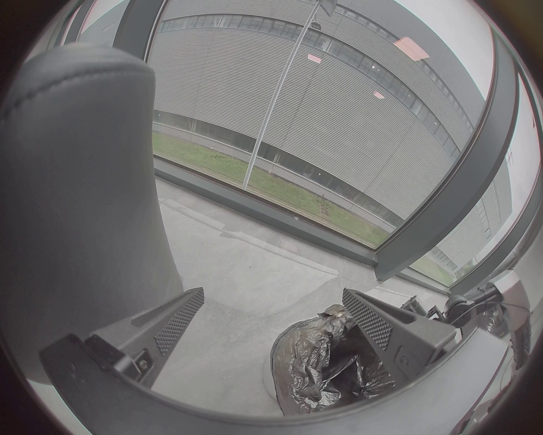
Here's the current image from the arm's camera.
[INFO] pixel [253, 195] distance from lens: 64.6 cm
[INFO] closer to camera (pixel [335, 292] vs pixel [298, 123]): pixel [298, 123]
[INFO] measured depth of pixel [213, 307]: 33.8 cm
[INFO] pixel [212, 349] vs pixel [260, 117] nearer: pixel [212, 349]
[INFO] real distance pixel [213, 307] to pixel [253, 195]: 46.3 cm
